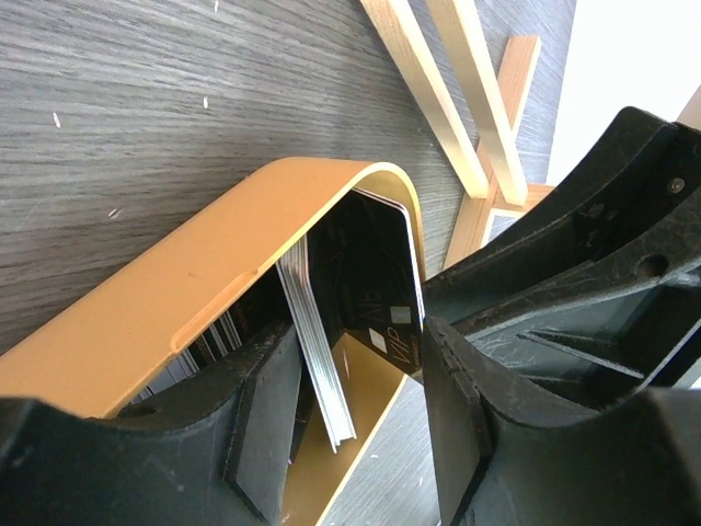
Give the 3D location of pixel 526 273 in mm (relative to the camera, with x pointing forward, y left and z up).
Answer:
(184, -69, -4)

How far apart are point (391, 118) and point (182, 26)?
126 millimetres

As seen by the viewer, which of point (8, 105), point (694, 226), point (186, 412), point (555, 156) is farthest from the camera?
point (555, 156)

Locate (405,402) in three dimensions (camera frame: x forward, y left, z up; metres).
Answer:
(0.328, -0.039, -0.097)

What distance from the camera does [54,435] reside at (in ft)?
0.12

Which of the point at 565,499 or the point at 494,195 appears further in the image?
the point at 494,195

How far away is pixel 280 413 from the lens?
113 millimetres

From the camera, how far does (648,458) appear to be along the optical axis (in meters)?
0.03

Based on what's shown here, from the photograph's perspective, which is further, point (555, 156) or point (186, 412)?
point (555, 156)

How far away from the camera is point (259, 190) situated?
138mm

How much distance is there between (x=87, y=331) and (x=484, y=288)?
136 mm

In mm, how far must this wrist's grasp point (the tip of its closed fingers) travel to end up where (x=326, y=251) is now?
31

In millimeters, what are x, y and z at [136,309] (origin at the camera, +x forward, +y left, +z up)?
(102, 46, -10)

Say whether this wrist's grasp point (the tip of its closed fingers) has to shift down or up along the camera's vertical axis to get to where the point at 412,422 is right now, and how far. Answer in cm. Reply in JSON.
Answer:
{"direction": "down", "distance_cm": 9.9}

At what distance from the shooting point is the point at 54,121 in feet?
0.35

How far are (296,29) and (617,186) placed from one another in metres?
0.13

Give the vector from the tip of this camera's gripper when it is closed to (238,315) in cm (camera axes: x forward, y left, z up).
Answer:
(-0.4, 3.7, 0.3)

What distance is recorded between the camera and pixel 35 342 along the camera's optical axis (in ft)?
0.34

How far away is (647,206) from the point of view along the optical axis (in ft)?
0.57

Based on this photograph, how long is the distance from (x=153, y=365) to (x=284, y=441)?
0.143 feet

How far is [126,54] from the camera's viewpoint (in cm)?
11.7

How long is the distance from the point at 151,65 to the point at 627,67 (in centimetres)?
63.9

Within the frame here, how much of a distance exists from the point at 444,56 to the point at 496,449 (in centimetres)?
25.9

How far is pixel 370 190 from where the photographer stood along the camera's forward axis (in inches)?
6.23

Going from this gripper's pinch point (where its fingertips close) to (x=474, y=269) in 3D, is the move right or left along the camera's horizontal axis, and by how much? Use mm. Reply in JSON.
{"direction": "right", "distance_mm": 44}

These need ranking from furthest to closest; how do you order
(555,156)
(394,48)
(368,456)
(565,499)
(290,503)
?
(555,156) → (368,456) → (394,48) → (290,503) → (565,499)

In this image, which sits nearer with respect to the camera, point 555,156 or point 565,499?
point 565,499
